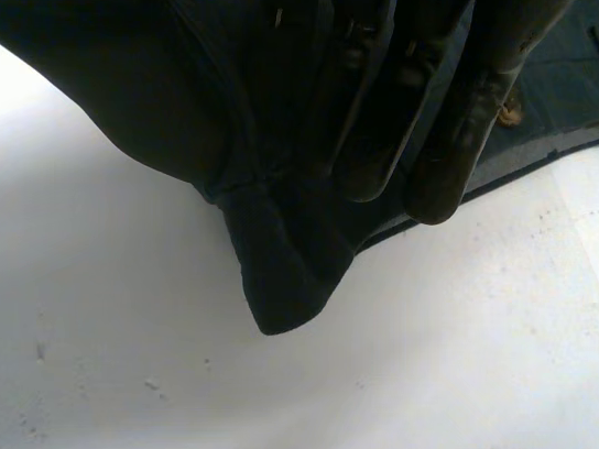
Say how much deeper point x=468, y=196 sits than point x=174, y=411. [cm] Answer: 6.2 cm
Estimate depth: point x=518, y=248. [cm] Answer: 19.3 cm
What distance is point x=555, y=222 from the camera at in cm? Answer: 20.6 cm
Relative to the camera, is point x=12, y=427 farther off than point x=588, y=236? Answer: No
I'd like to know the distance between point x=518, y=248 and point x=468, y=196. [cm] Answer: 3.3 cm
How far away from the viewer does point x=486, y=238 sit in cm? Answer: 18.7 cm
